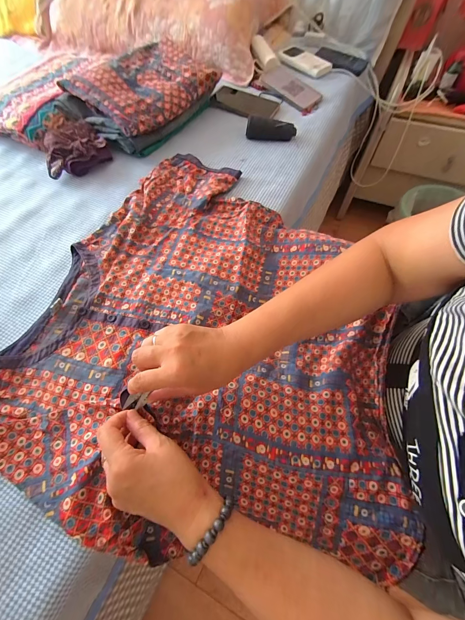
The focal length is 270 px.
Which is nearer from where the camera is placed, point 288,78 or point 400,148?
point 288,78

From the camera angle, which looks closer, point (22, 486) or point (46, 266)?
point (22, 486)

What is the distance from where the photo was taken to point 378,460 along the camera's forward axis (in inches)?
12.57

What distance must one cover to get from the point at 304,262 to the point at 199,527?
39.4 cm

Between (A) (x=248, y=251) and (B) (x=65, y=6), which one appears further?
(B) (x=65, y=6)

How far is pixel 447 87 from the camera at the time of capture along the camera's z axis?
35.78 inches

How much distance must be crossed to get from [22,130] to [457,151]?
3.921ft

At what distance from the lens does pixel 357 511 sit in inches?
11.83

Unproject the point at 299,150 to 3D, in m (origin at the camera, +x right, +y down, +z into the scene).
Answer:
(0.146, -0.357, 0.629)

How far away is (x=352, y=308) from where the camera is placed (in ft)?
1.10

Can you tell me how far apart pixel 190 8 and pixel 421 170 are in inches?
33.29

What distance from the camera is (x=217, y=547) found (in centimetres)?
21.3

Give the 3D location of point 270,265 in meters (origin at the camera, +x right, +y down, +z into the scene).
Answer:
(0.064, -0.077, 0.482)

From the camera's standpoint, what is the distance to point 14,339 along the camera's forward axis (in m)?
0.36

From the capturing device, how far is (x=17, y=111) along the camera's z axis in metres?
0.56

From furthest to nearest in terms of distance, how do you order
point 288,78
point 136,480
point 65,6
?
point 65,6
point 288,78
point 136,480

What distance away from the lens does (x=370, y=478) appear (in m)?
0.31

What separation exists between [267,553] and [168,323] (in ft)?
0.93

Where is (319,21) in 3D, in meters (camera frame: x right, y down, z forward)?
(0.254, -0.854, 0.853)

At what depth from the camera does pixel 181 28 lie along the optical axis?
2.455 ft

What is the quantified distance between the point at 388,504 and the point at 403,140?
1053 mm

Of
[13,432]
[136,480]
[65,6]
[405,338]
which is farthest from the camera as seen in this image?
[65,6]
